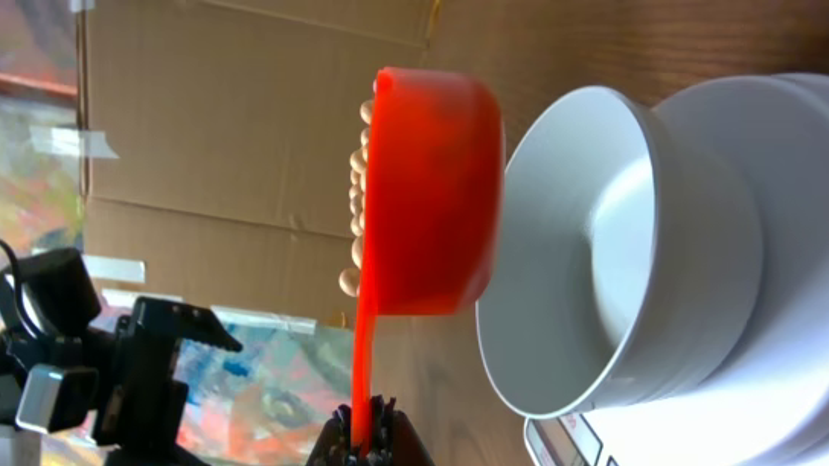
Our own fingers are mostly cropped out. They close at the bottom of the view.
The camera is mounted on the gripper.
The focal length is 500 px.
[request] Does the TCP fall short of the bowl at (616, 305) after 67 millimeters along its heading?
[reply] yes
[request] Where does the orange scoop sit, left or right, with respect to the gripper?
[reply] right
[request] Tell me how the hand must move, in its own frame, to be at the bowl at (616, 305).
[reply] 108 millimeters right, then 26 millimeters down, then 108 millimeters forward
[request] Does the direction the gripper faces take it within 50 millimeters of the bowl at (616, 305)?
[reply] no
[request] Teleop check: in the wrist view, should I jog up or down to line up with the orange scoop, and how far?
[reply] 44 millimeters up
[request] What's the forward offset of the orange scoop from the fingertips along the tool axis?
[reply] 21 millimeters
